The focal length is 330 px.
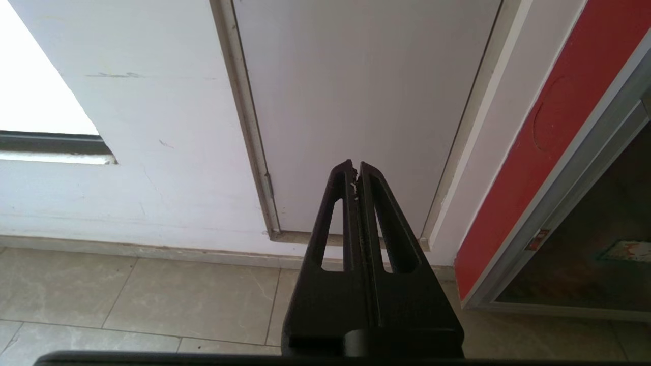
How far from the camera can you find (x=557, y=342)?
1.102 meters

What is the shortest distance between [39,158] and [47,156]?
2.5cm

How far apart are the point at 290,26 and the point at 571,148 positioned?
1.894 feet

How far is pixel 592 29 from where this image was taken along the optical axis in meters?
0.557

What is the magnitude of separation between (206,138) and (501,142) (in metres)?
0.744

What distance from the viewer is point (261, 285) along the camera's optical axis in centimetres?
127.2

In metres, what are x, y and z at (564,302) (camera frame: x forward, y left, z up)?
(1.004, -0.714, -0.357)

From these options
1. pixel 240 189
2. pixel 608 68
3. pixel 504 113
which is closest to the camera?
pixel 608 68

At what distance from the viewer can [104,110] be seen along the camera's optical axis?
2.766 ft

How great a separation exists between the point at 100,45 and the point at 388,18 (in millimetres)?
614

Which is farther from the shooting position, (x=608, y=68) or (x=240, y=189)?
(x=240, y=189)

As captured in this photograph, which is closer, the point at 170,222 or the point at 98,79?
the point at 98,79

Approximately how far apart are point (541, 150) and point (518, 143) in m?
0.098

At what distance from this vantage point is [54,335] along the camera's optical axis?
3.893ft

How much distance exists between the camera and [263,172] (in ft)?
3.283

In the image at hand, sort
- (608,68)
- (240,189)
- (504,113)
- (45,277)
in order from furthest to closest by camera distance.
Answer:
(45,277) → (240,189) → (504,113) → (608,68)

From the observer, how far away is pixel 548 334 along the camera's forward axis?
1.118 meters

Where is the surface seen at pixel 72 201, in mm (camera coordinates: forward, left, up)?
(1153, 892, -57)

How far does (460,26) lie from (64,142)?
1143mm

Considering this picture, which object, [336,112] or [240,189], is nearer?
[336,112]

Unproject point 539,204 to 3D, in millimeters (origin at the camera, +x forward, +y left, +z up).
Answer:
(680, -432, -39)

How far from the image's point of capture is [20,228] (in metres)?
1.336

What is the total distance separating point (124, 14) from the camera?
2.174 ft
